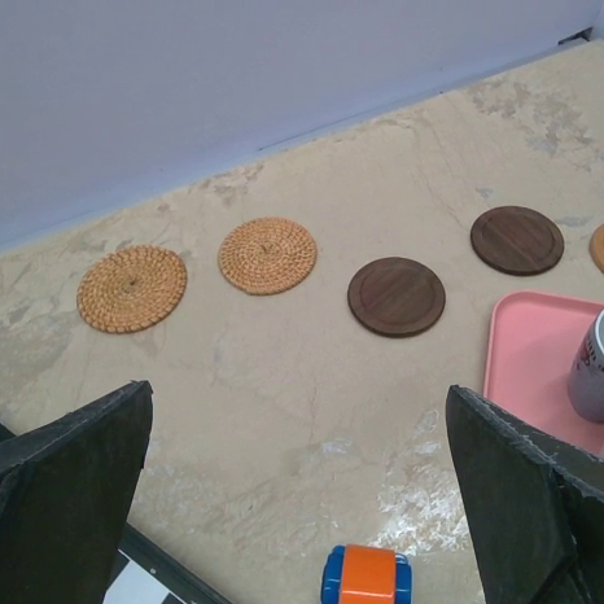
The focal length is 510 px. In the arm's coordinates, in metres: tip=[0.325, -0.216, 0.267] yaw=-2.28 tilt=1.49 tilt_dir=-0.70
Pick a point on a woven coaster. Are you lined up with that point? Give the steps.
Woven coaster: at (131, 290)
Going straight down, the gripper lands at: (336, 558)
Offset right in the image ≈ -0.197 m
Offset up in the image ≈ 0.245 m
Image right, in the arm's axes = (cos(yaw), sin(yaw)) = (cos(-2.28), sin(-2.28)) = (-0.651, -0.759)
Image up, in the arm's axes = (-sin(yaw), cos(yaw)) = (0.759, -0.651)
Move = offset right * image right + offset up * image up = -0.197 * (-0.651, -0.759) + 0.245 * (0.759, -0.651) = (0.314, -0.010) m
Goal = tip + move = (0.325, -0.216) + (0.314, -0.010) = (0.639, -0.226) m
Length of the move = sqrt(0.314^2 + (-0.010)^2) = 0.314 m
Lined up (within 0.02 m)? 0.314 >= 0.02, so no
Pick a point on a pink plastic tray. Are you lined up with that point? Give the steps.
Pink plastic tray: at (538, 329)
Going straight down, the gripper lands at: (336, 558)
Offset right in the image ≈ 0.182 m
Offset up in the image ≈ 0.188 m
Image right, in the arm's axes = (cos(yaw), sin(yaw)) = (cos(-2.28), sin(-2.28)) = (-0.651, -0.759)
Image up, in the arm's axes = (-sin(yaw), cos(yaw)) = (0.759, -0.651)
Move = offset right * image right + offset up * image up = 0.182 * (-0.651, -0.759) + 0.188 * (0.759, -0.651) = (0.024, -0.261) m
Goal = tip + move = (0.325, -0.216) + (0.024, -0.261) = (0.349, -0.477) m
Length of the move = sqrt(0.024^2 + (-0.261)^2) = 0.262 m
Lined up (within 0.02 m)? 0.262 >= 0.02, so no
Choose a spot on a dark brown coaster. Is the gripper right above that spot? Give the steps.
Dark brown coaster: at (397, 294)
Going straight down, the gripper lands at: (336, 558)
Offset right in the image ≈ 0.059 m
Offset up in the image ≈ 0.227 m
Image right, in the arm's axes = (cos(yaw), sin(yaw)) = (cos(-2.28), sin(-2.28)) = (-0.651, -0.759)
Image up, in the arm's axes = (-sin(yaw), cos(yaw)) = (0.759, -0.651)
Move = offset right * image right + offset up * image up = 0.059 * (-0.651, -0.759) + 0.227 * (0.759, -0.651) = (0.134, -0.193) m
Goal = tip + move = (0.325, -0.216) + (0.134, -0.193) = (0.459, -0.409) m
Length of the move = sqrt(0.134^2 + (-0.193)^2) = 0.235 m
Lined up (within 0.02 m)? 0.235 >= 0.02, so no
